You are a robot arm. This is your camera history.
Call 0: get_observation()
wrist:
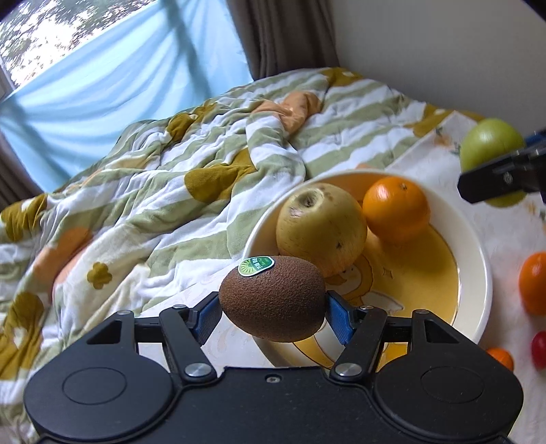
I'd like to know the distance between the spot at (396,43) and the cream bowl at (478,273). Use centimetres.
about 100.7 cm
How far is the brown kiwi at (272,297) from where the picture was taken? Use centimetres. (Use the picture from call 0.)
about 12.0 cm
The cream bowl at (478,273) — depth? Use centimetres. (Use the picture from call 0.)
about 14.8 cm
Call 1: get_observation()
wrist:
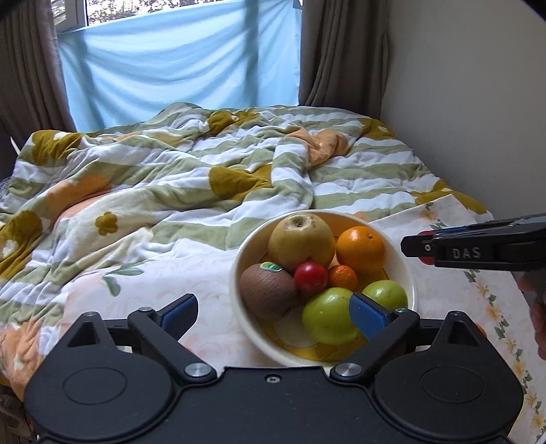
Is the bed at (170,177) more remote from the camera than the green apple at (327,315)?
yes
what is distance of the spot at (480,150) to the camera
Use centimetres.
about 65.1 cm
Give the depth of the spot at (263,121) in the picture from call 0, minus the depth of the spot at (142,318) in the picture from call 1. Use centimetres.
55.5 cm
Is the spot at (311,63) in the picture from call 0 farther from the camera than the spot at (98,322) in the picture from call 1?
yes
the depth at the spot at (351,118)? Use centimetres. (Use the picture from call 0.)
about 66.8 cm
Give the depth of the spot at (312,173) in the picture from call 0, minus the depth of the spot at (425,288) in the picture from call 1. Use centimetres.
28.8 cm
